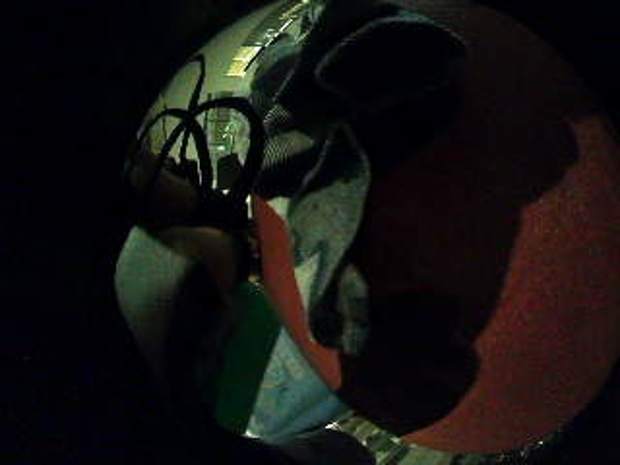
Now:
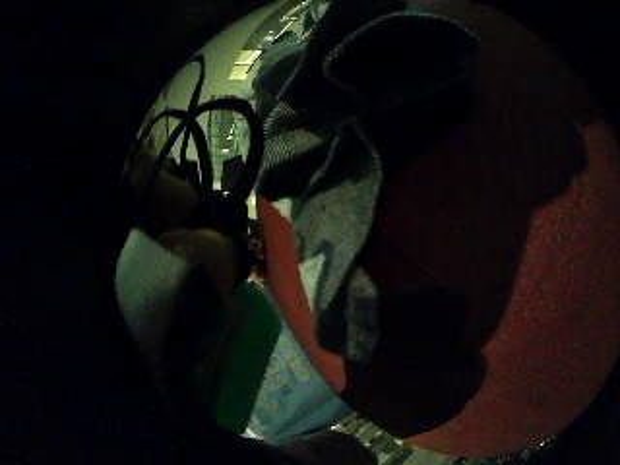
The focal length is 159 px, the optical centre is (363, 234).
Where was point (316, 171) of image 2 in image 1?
[309, 171]
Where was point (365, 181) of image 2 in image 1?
[354, 181]
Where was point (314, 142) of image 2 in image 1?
[307, 144]
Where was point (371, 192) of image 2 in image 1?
[359, 192]
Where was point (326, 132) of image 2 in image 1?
[318, 135]
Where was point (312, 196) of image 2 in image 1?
[305, 196]
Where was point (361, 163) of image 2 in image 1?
[351, 165]
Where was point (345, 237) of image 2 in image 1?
[336, 235]
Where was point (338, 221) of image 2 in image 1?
[329, 220]
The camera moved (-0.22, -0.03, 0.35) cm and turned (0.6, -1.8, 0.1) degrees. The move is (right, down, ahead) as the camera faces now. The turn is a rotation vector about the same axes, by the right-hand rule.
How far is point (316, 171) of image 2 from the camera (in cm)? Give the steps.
Same point in image 1: (309, 171)
Lens distortion: small
Corrected for the turn = (309, 171) rotated by (-0.6, 1.8, -0.1) degrees = (315, 174)
Shift in y = 174 - 171 = 3 px, too small to triangulate
Estimated depth ≈ 7.2 cm
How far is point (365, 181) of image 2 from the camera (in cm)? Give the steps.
Same point in image 1: (354, 181)
Lens distortion: small
Corrected for the turn = (354, 181) rotated by (-0.6, 1.8, -0.1) degrees = (359, 183)
Shift in x = 359 - 365 = -6 px, too small to triangulate
Estimated depth ≈ 5.8 cm
